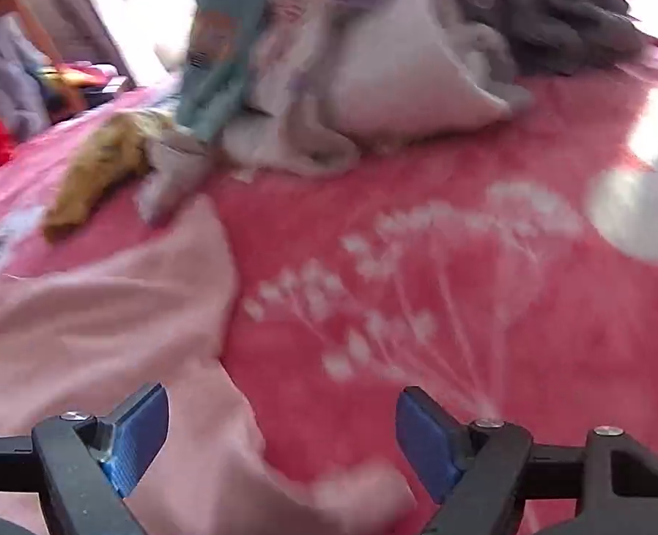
How far is pixel column 318, row 385 from me, looking through this camera in cm? Answer in a sentence. The distance between the camera and pixel column 318, row 385 comes out to 27.7 cm.
More than 5 cm between the camera and pixel column 606, row 481? Yes.
which is nearer, pixel column 407, row 347 or pixel column 379, row 182
Use a full sentence. Measured from the camera, the closer of pixel column 407, row 347 and pixel column 379, row 182 is pixel column 407, row 347.
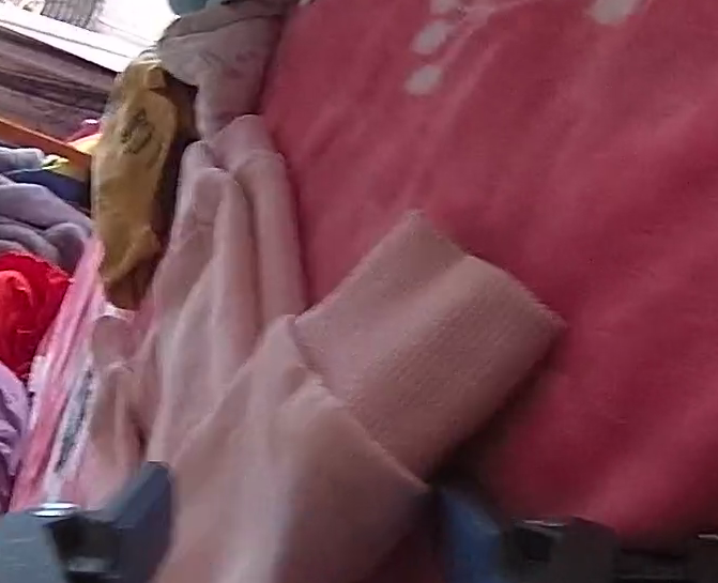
How far is pixel column 215, row 319 from me, looking through this camera in cm? Answer in a sentence. The distance between the camera and pixel column 215, row 319 comes out to 27.2 cm.
More than 70 cm between the camera and pixel column 204, row 193? No.
which is nearer, pixel column 104, row 96 or pixel column 305, row 458
Use a full sentence. Measured from the camera, the closer of pixel column 104, row 96 and pixel column 305, row 458 is pixel column 305, row 458.
